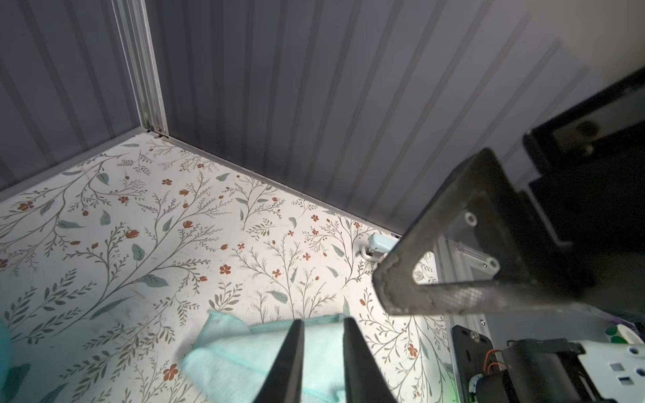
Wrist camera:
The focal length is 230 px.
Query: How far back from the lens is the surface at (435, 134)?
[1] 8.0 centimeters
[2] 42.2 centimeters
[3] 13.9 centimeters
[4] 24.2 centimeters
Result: 2
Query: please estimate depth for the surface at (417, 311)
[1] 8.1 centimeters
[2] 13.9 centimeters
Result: 1
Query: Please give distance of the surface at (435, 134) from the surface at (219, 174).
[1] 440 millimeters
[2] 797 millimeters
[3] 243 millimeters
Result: 1
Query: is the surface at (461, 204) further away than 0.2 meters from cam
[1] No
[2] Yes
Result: 1
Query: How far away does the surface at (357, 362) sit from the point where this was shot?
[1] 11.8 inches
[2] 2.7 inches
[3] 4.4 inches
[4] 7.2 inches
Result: 2
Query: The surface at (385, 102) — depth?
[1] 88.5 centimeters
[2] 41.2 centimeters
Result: 2
